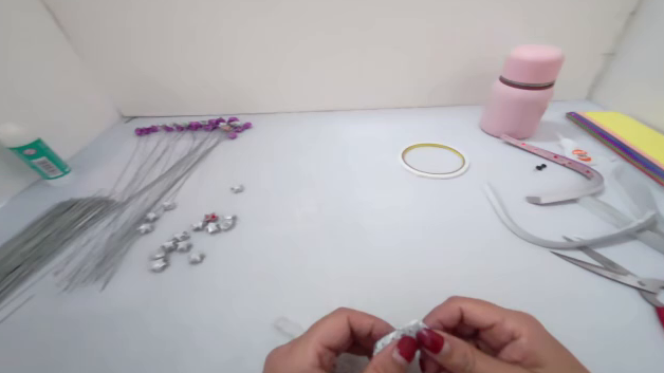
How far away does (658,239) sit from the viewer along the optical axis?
1.055 feet

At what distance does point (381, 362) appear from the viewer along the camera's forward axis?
0.655 feet

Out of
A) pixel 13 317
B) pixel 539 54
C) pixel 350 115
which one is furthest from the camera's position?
pixel 350 115

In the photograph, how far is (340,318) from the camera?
214 millimetres

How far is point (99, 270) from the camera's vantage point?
335 mm

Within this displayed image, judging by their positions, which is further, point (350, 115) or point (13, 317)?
point (350, 115)

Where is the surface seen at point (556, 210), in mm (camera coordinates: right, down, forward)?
(241, 32, 353)

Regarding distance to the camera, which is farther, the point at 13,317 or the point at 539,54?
the point at 539,54

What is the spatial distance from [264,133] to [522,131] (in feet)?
1.244

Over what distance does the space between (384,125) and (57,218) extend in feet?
1.400

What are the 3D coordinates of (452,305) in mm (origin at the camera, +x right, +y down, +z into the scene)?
(75, 94, 221)

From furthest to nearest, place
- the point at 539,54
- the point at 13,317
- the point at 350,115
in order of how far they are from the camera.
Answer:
the point at 350,115 → the point at 539,54 → the point at 13,317

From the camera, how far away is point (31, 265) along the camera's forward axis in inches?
13.41

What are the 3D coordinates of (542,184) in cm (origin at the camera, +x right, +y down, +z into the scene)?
(24.9, -0.5, 38.2)

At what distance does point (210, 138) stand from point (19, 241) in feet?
0.801

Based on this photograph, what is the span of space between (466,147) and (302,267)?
11.61 inches

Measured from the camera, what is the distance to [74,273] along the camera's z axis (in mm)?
333

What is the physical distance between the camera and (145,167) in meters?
0.446

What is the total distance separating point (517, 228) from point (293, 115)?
0.380 metres

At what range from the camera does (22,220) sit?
38.5 centimetres

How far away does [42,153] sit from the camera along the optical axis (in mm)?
396

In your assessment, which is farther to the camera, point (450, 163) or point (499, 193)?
point (450, 163)

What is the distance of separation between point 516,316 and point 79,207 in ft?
1.443
